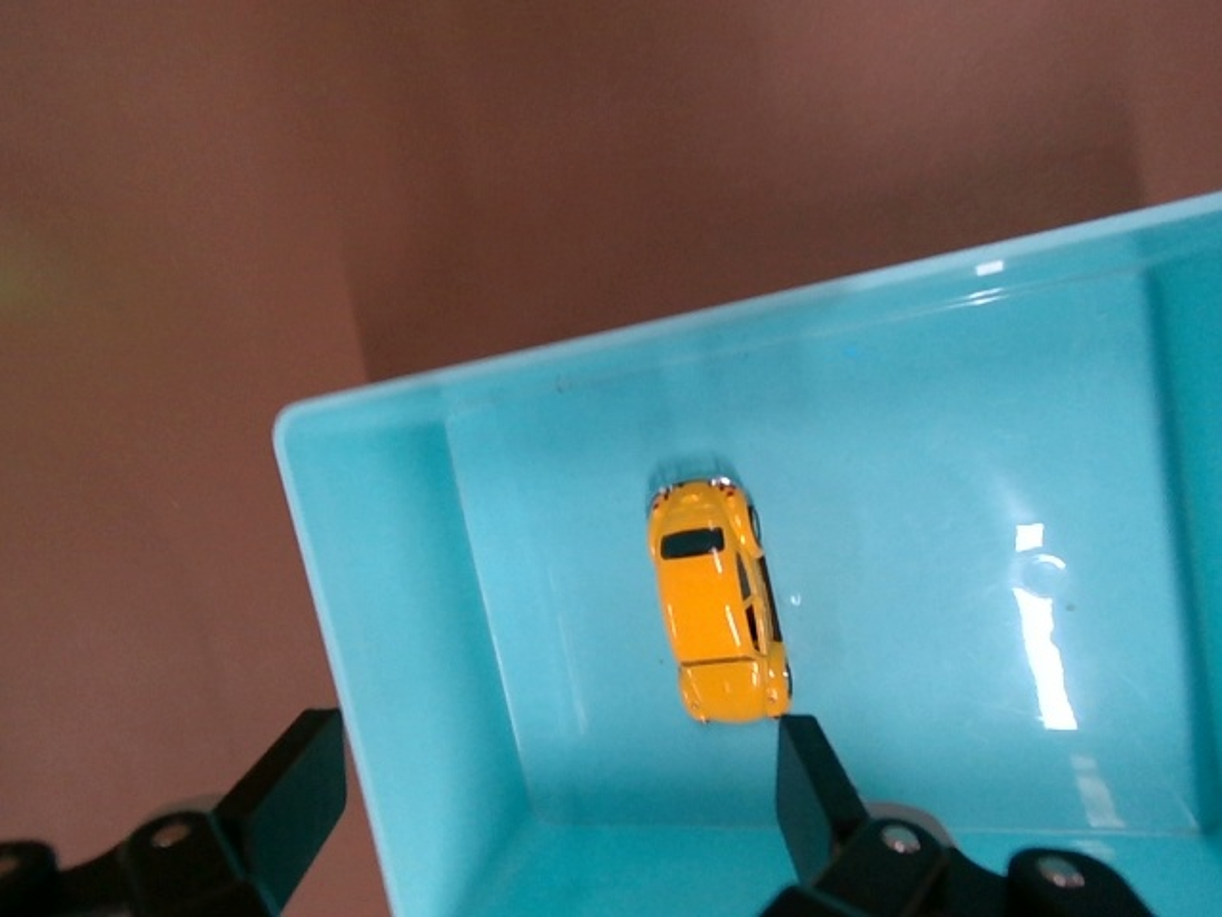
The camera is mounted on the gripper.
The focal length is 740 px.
**Question:** How long is the car at (x=720, y=600) in actual size?
A: 103 mm B: 498 mm C: 1093 mm D: 227 mm
**Answer:** A: 103 mm

**Question:** How wide do my fingers need to spread to hold the car at (x=720, y=600)?
A: 12 mm B: 19 mm C: 45 mm D: 29 mm
**Answer:** C: 45 mm

**Question:** Work out how far the car at (x=720, y=600) is from the camera's viewpoint.
A: 298 mm B: 187 mm C: 117 mm D: 474 mm
**Answer:** A: 298 mm

**Question:** The bin at (x=363, y=612) — depth?
A: 291 mm B: 174 mm
**Answer:** A: 291 mm

